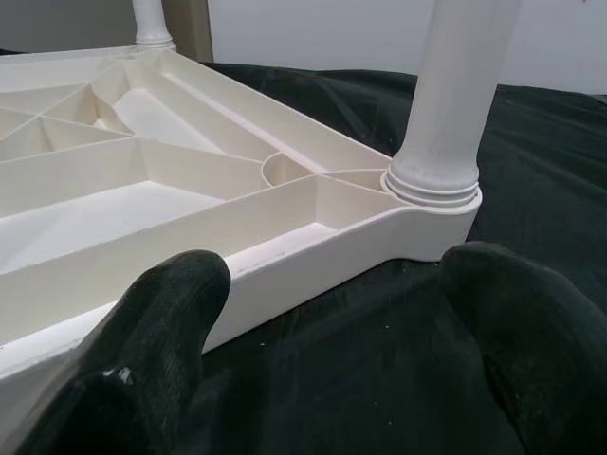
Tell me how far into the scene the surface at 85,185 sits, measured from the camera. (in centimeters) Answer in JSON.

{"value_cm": 25.2}

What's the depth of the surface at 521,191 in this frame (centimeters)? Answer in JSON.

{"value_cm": 27.7}

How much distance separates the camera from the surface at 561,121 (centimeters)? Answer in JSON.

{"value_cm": 40.4}

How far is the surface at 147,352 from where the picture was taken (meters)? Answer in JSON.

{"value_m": 0.061}

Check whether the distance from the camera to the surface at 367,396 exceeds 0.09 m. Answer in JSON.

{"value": true}

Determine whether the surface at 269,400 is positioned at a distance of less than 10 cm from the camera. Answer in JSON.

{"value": false}

